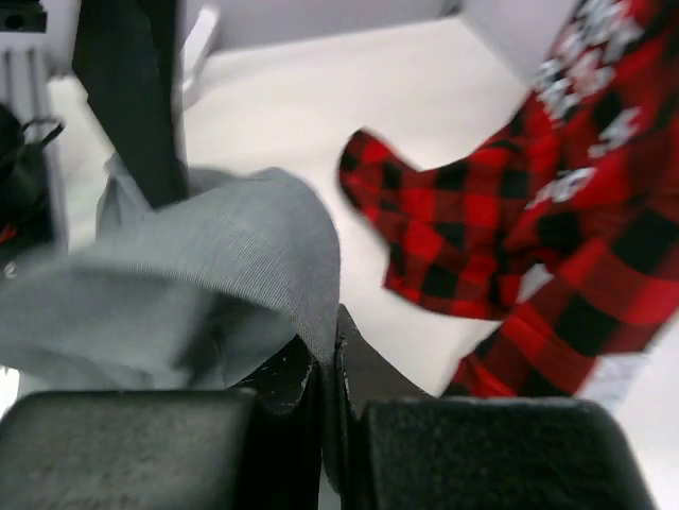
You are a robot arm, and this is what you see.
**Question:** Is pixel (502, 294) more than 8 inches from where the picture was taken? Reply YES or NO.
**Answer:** YES

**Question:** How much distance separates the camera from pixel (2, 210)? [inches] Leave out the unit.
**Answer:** 16.2

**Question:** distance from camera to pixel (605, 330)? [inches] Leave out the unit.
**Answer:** 11.1

